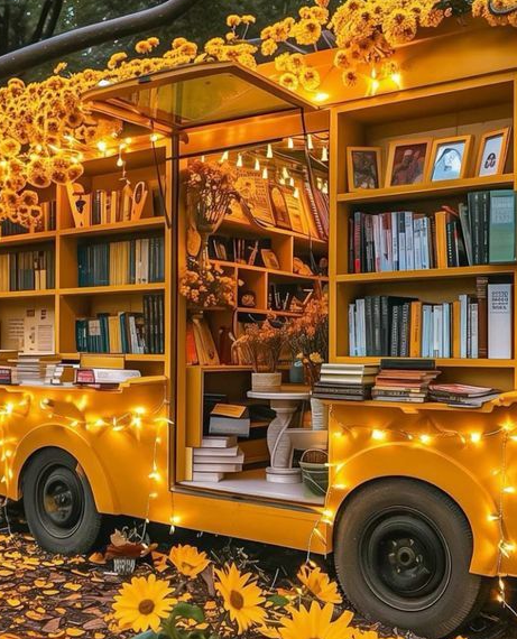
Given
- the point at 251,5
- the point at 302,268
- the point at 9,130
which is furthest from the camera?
the point at 251,5

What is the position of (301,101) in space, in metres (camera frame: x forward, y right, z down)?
(3.76, 0.21, -1.08)

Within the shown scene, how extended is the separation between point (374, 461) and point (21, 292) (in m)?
3.06

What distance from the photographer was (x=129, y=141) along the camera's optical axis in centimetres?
471

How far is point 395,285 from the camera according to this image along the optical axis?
377cm

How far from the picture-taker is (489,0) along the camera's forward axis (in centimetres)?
317

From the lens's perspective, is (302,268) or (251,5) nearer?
(302,268)

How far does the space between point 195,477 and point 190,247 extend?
4.57 ft

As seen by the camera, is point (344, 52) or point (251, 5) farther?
point (251, 5)

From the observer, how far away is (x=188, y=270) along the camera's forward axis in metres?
4.58

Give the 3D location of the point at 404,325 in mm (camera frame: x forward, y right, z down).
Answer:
(3573, 702, 30)

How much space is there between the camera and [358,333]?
371 centimetres

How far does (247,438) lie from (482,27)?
284 centimetres

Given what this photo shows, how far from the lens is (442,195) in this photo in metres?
3.60

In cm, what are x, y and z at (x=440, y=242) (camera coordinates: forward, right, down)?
(349, 85, -36)

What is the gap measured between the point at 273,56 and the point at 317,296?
1.77 meters

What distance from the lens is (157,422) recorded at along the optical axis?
4394 mm

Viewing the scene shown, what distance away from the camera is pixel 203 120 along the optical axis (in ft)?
14.1

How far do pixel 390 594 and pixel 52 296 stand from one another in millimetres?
3221

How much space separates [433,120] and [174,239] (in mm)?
1655

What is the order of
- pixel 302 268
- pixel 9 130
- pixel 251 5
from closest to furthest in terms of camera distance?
pixel 9 130, pixel 302 268, pixel 251 5

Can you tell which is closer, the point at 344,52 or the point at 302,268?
the point at 344,52

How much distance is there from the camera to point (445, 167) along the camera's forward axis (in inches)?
139
